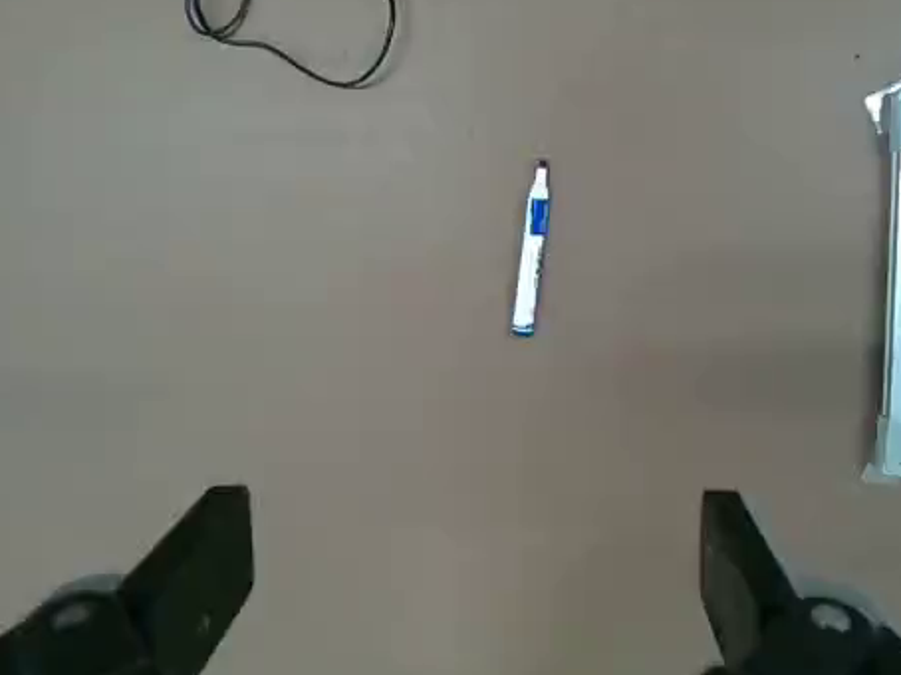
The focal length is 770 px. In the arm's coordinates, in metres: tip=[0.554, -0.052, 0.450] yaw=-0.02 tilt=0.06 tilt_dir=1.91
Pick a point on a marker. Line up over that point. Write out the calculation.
Marker: at (538, 199)
Spot straight below the gripper: (533, 279)
Offset right in the image ≈ 0.005 m
Offset up in the image ≈ 0.061 m
Image right, in the arm's axes = (cos(yaw), sin(yaw)) = (cos(-0.02), sin(-0.02)) = (1.000, -0.020)
Image up, in the arm's axes = (-sin(yaw), cos(yaw)) = (0.020, 1.000)
Move = offset right × image right + offset up × image up = 0.005 × (1.000, -0.020) + 0.061 × (0.020, 1.000) = (0.006, 0.061) m
New position = tip + move = (0.554, -0.052) + (0.006, 0.061) = (0.560, 0.009) m
Length of the move = √(0.006² + 0.061²) = 0.061 m
Lined up before the move (within 0.02 m)? 0.061 ≥ 0.02, so no
